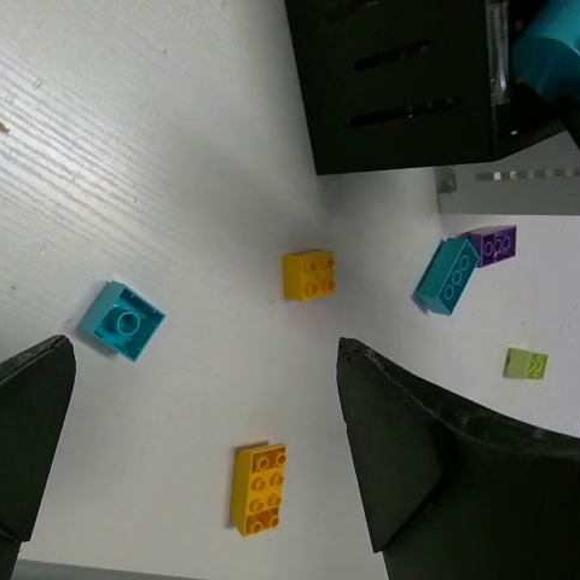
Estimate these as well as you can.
Query: I need to know which is nearer the camera, the teal lego at (121,322) or the orange two-by-four lego at (259,488). Use a full sentence.
Result: Between the teal lego at (121,322) and the orange two-by-four lego at (259,488), the one closer to the camera is the teal lego.
Query: To grasp the orange two-by-four lego at (259,488), what opening width is needed? Use a full sentence.
Result: The orange two-by-four lego at (259,488) measures 37 millimeters across.
Query: What's the physical length of the orange two-by-four lego at (259,488)? Use a full sentence.
Result: At full length, the orange two-by-four lego at (259,488) measures close to 65 millimeters.
